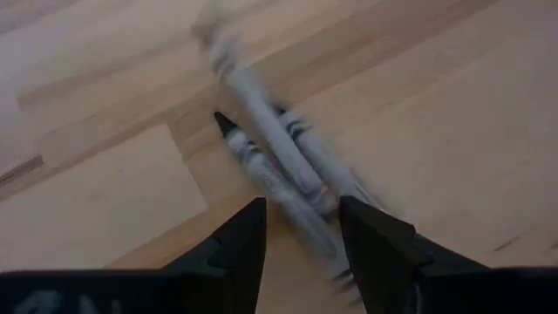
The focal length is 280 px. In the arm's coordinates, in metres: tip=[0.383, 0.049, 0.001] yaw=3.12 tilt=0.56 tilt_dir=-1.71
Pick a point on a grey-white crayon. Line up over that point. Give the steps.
Grey-white crayon: pixel (323, 241)
Spot straight below the gripper: (305, 209)
Error right in the picture ≈ 0.007 m
Error up in the picture ≈ -0.013 m
Picture right, in the arm's axes = (cos(yaw), sin(yaw)) = (cos(3.12), sin(3.12)) = (-1.000, 0.022)
Picture up, in the arm's axes = (-sin(yaw), cos(yaw)) = (-0.022, -1.000)
Move = error right · picture right + error up · picture up = 0.007 · (-1.000, 0.022) + (-0.013) · (-0.022, -1.000) = (-0.007, 0.013) m
Target = tip + move = (0.383, 0.049) + (-0.007, 0.013) = (0.376, 0.062) m
Distance to move = √((-0.007)² + 0.013²) = 0.015 m
Already lined up (within 0.02 m)? 0.015 < 0.02, so yes
